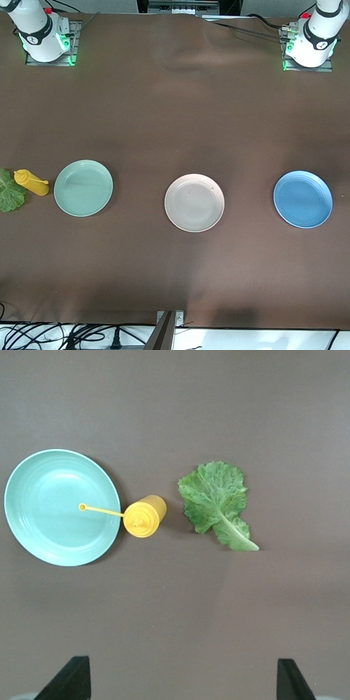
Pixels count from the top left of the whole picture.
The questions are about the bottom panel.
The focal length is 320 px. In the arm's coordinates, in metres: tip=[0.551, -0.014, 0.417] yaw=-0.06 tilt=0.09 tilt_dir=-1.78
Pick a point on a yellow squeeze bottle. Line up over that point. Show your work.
Yellow squeeze bottle: pixel (144, 515)
Going straight down, the gripper lands at: (202, 534)
Error right in the image ≈ -0.072 m
Error up in the image ≈ 0.051 m
Image right, in the arm's axes = (cos(yaw), sin(yaw)) = (cos(-0.06), sin(-0.06)) = (0.998, -0.060)
Image up, in the arm's axes = (-sin(yaw), cos(yaw)) = (0.060, 0.998)
Move = error right × image right + error up × image up = -0.072 × (0.998, -0.060) + 0.051 × (0.060, 0.998) = (-0.069, 0.055) m
Goal = tip + move = (0.551, -0.014) + (-0.069, 0.055) = (0.482, 0.041) m
Length of the move = √((-0.069)² + 0.055²) = 0.088 m
Already lined up (within 0.02 m)? 0.088 ≥ 0.02, so no
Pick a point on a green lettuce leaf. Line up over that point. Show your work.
Green lettuce leaf: pixel (215, 502)
Going straight down, the gripper lands at: (202, 534)
Error right in the image ≈ 0.024 m
Error up in the image ≈ 0.060 m
Image right, in the arm's axes = (cos(yaw), sin(yaw)) = (cos(-0.06), sin(-0.06)) = (0.998, -0.060)
Image up, in the arm's axes = (-sin(yaw), cos(yaw)) = (0.060, 0.998)
Move = error right × image right + error up × image up = 0.024 × (0.998, -0.060) + 0.060 × (0.060, 0.998) = (0.028, 0.058) m
Goal = tip + move = (0.551, -0.014) + (0.028, 0.058) = (0.579, 0.044) m
Length of the move = √(0.028² + 0.058²) = 0.064 m
Already lined up (within 0.02 m)? 0.064 ≥ 0.02, so no
